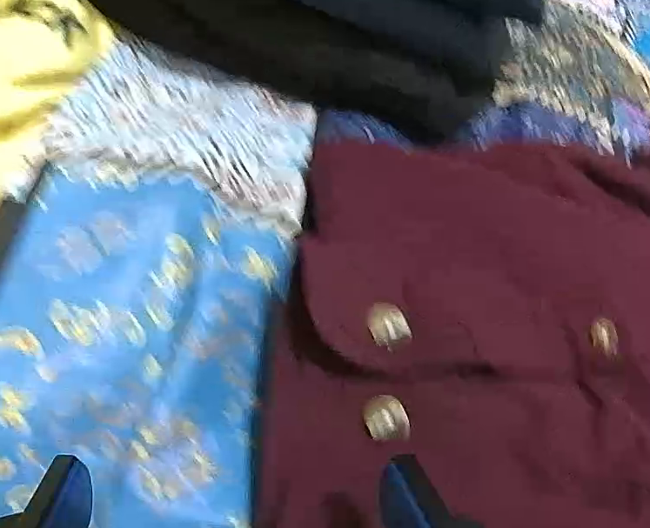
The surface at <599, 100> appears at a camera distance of 35.0 cm.
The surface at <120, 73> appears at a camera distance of 23.9 cm.
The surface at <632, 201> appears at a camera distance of 26.7 cm.
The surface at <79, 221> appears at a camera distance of 17.7 cm.
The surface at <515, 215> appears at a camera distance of 22.1 cm.
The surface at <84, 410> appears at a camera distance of 15.1 cm.
